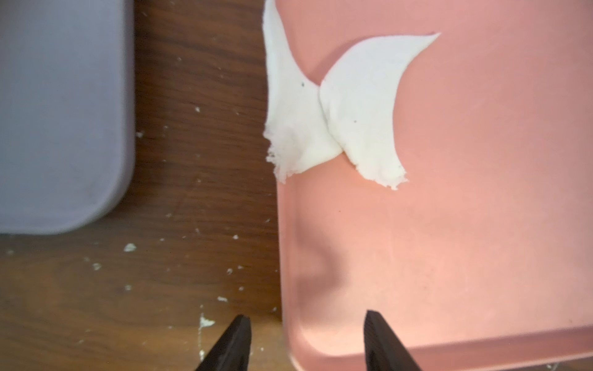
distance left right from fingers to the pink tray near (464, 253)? Right by 10.2 cm
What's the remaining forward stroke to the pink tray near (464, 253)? 3.6 cm
